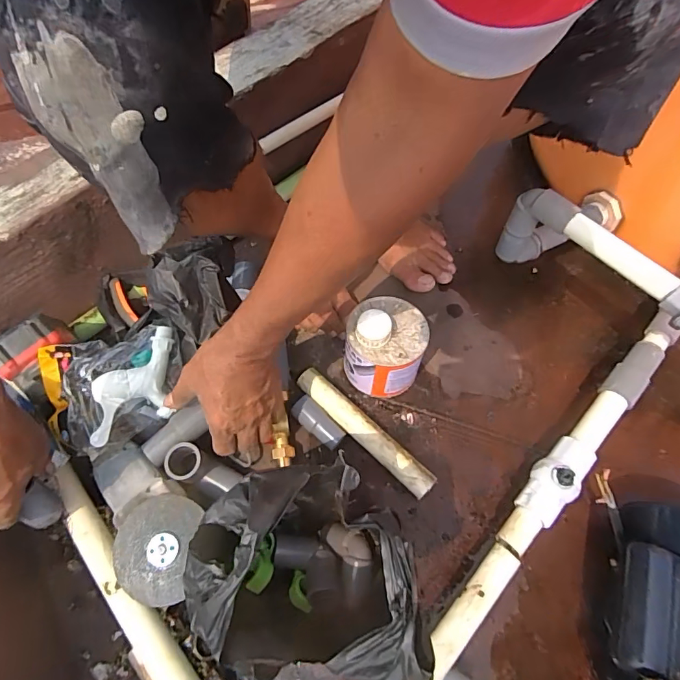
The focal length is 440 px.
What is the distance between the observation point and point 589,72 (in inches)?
15.47

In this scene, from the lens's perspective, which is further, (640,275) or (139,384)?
(139,384)

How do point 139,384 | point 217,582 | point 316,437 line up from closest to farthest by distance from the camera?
1. point 217,582
2. point 139,384
3. point 316,437

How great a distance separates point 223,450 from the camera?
0.469 m

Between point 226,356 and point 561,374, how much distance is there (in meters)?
0.464

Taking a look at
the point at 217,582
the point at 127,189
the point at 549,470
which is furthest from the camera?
the point at 549,470

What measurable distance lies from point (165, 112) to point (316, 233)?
12.2 centimetres

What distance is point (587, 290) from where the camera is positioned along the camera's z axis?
26.76 inches

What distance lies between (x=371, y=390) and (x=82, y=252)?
431 millimetres

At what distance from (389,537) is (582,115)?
1.423 feet

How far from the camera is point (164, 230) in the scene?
0.287 metres

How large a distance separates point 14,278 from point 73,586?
0.380 m

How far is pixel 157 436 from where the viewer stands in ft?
1.660

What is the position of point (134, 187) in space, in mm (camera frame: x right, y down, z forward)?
(-127, -94, 258)

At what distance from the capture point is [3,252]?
50.1cm

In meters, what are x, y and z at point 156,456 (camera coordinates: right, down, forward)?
(-0.212, 0.133, 0.497)

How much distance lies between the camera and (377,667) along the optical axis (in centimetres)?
27.7

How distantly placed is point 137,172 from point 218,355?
20.0 cm

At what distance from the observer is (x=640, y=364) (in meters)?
0.488

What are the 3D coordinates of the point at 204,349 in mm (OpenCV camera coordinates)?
(-135, 9, 427)

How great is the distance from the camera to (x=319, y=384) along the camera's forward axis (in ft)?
1.884

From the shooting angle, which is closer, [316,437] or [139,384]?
[139,384]
